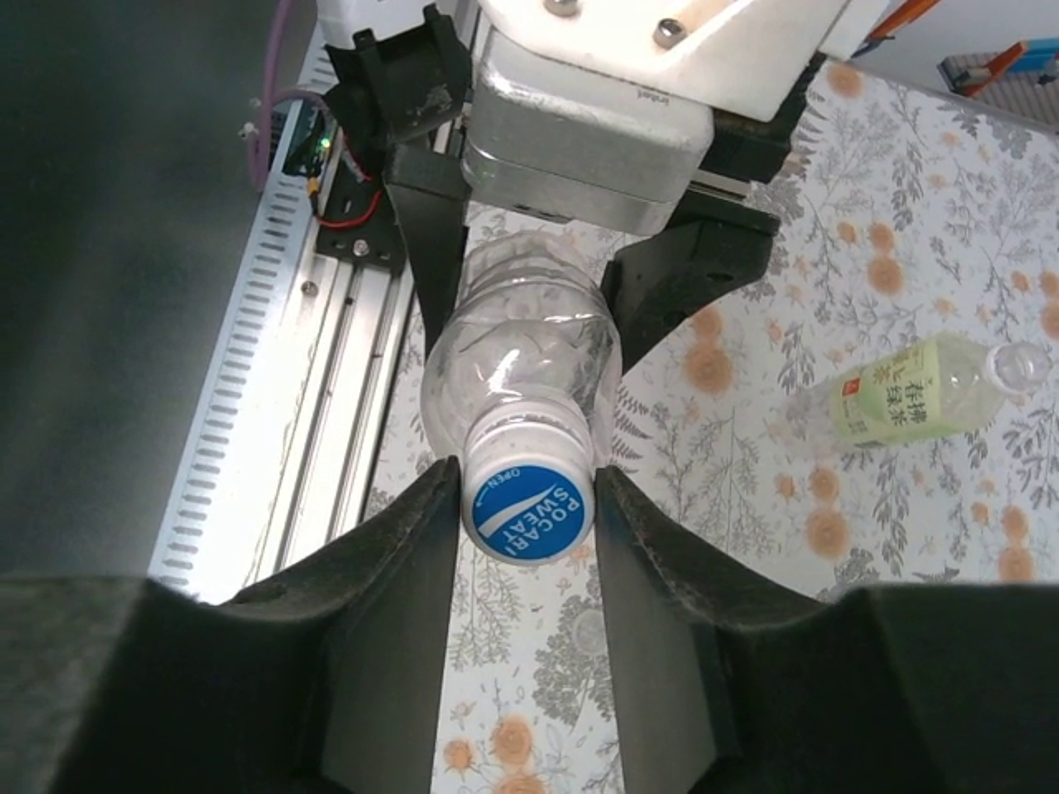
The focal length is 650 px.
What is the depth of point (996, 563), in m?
0.58
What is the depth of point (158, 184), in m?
0.50
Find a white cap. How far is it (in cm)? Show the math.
Pixel: (527, 455)
Edges: (527, 401), (527, 564)
Apparent span = 564 - 401 = 163 px
True span: about 3.7 cm
Depth = focal length * true span / apparent span = 650 * 3.7 / 163 = 14.8 cm
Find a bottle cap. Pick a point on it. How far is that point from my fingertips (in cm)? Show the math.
Where the fingertips would meet: pixel (525, 478), depth: about 14.9 cm
Bottle cap: pixel (1016, 368), depth: about 37.3 cm
Forward = object depth - fingertip depth = 37.3 - 14.9 = 22.4 cm
Right of the fingertips: about 28.2 cm
Down from the fingertips: about -3.4 cm
Distance = sqrt(forward^2 + right^2 + down^2) = sqrt(22.4^2 + 28.2^2 + (-3.4)^2) = 36.2 cm
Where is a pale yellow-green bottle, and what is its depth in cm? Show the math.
Pixel: (943, 387)
Edges: (908, 349), (925, 439)
Apparent span = sqrt((925 - 908)^2 + (439 - 349)^2) = 92 px
True span: about 6.0 cm
Depth = focal length * true span / apparent span = 650 * 6.0 / 92 = 42.4 cm
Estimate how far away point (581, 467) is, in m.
0.14
